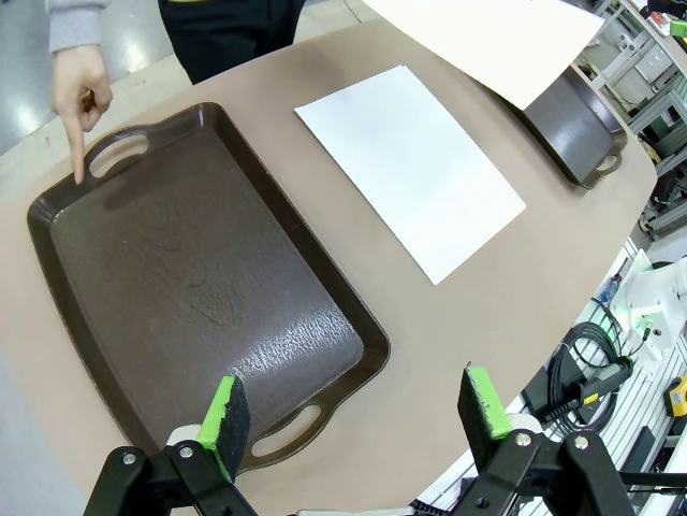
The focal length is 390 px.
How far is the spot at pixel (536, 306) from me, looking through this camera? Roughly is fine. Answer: 0.49 m
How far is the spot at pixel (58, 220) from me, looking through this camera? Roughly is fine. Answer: 0.38 m
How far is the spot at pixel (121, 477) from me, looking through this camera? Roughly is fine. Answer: 0.08 m
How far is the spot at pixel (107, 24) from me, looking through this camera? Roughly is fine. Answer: 1.53 m
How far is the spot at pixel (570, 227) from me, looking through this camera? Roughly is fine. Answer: 0.55 m
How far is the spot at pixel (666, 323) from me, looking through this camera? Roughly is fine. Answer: 0.63 m
